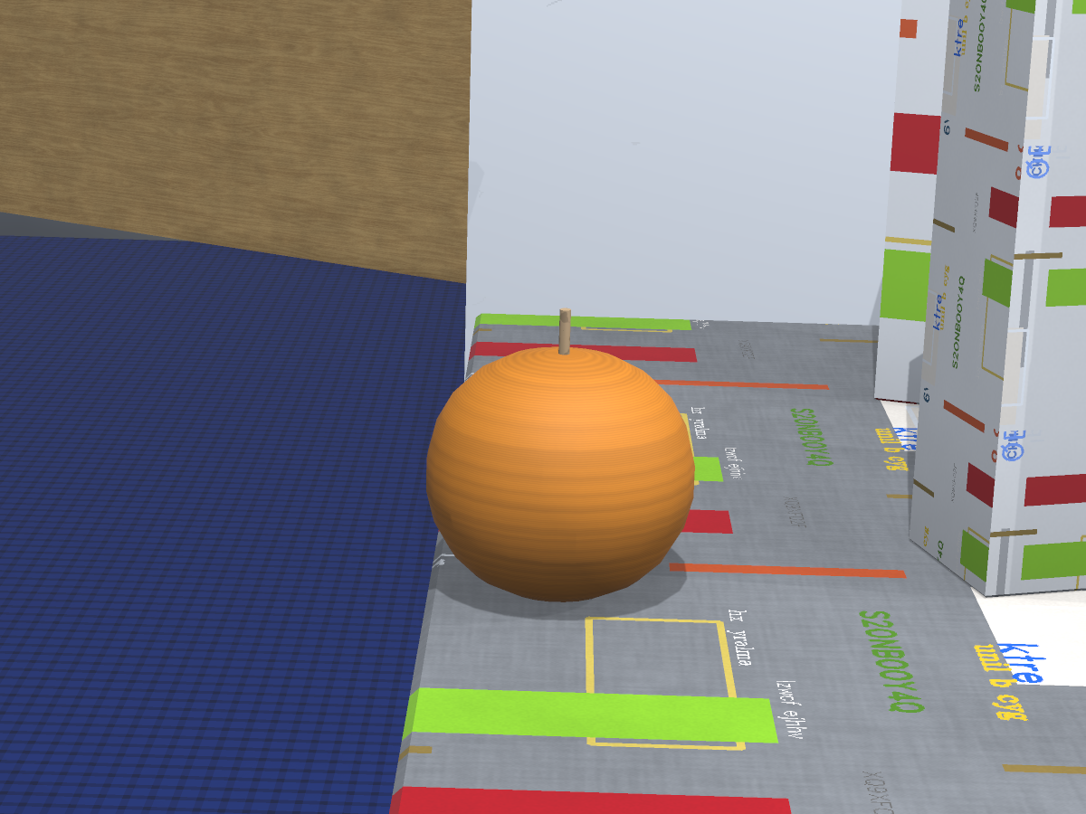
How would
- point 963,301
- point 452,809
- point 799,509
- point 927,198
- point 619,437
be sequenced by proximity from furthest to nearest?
1. point 927,198
2. point 799,509
3. point 963,301
4. point 619,437
5. point 452,809

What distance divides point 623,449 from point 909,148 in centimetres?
21.8

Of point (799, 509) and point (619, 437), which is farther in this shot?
point (799, 509)

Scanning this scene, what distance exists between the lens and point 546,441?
1.610 feet

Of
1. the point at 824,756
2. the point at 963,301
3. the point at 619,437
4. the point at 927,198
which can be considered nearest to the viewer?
the point at 824,756

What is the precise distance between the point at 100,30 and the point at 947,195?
4663 mm

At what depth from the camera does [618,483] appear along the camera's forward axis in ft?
1.615

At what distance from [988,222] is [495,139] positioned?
44.0 centimetres

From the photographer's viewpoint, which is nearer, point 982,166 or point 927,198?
point 982,166

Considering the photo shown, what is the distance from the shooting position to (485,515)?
49.6 cm

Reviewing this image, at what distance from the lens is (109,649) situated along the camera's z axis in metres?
2.725

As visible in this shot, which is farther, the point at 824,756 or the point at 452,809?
the point at 824,756

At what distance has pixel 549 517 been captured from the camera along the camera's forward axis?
1.611 ft

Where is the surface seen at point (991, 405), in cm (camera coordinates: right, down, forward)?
(10.2, 0.0, 52.2)

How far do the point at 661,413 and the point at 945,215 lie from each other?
0.090 meters

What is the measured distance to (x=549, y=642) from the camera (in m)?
0.496

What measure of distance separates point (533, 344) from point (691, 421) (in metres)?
0.098

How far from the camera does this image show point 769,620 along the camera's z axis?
512mm

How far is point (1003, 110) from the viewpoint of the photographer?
509 mm

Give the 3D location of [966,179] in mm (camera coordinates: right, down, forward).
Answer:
(98, -52, 529)

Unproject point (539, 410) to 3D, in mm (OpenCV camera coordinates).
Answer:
(-1, 1, 494)

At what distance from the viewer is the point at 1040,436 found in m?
0.522

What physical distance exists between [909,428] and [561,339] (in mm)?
188
